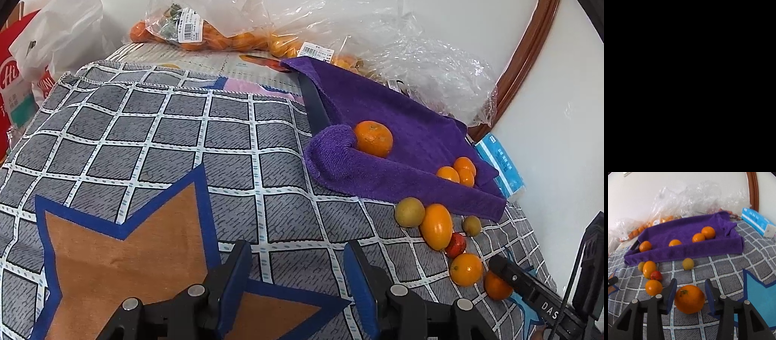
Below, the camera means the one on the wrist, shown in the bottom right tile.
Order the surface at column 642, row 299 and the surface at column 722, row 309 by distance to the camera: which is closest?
Looking at the surface at column 642, row 299 and the surface at column 722, row 309, what sits nearer the lens is the surface at column 722, row 309.
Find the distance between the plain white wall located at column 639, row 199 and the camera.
The camera sees the plain white wall located at column 639, row 199 at a depth of 0.350 m.
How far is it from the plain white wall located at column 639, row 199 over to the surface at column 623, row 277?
Between the plain white wall located at column 639, row 199 and the surface at column 623, row 277, the distance is 0.480 m.
